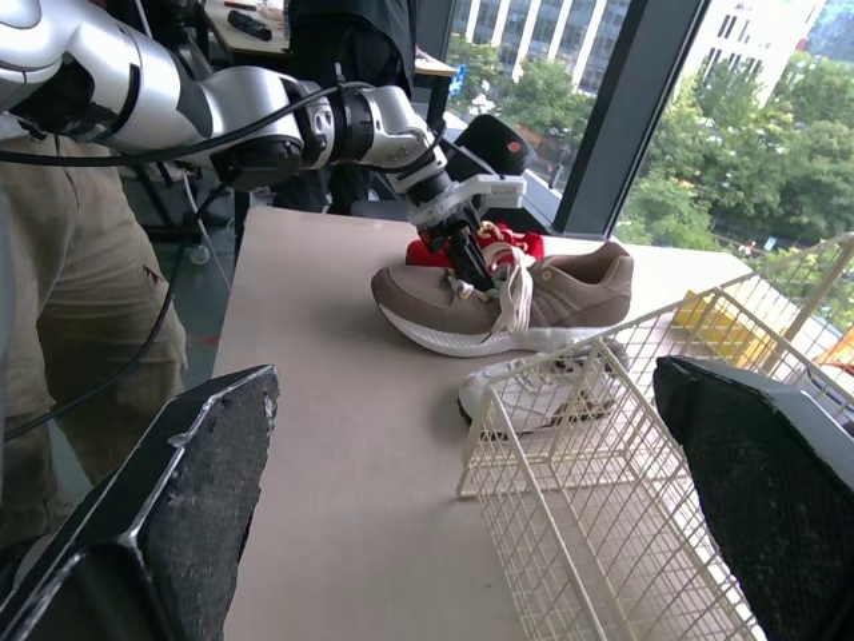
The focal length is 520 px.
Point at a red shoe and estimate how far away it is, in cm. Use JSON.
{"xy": [490, 233], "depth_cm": 53.4}
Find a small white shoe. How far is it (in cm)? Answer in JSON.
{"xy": [541, 397], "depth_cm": 41.9}
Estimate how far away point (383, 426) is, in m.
0.418
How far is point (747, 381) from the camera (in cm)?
7.9
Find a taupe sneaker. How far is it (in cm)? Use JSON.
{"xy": [550, 303], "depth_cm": 49.5}
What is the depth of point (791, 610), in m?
0.066
